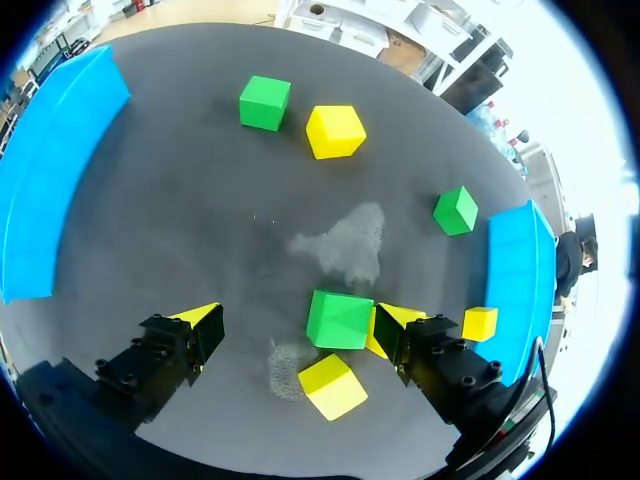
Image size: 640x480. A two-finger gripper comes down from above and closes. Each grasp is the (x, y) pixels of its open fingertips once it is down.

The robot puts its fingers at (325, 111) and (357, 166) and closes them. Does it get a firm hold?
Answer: Yes

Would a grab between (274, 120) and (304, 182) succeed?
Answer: No

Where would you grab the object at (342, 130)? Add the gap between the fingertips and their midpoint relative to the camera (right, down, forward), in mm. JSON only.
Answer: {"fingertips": [[323, 105], [362, 174]], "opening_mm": 68, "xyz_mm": [27, -74, 148]}

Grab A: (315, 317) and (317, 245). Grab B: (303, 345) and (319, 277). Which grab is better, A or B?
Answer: B

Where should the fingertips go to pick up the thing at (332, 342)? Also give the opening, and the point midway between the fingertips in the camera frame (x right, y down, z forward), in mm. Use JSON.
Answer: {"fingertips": [[310, 349], [346, 277]], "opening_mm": 51, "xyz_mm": [13, 50, 123]}

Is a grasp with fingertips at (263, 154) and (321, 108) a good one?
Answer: No

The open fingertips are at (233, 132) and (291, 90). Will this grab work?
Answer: Yes

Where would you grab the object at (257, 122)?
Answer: [[232, 103], [298, 115]]

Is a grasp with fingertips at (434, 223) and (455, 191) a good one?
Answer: Yes

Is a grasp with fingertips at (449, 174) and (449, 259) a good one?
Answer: Yes

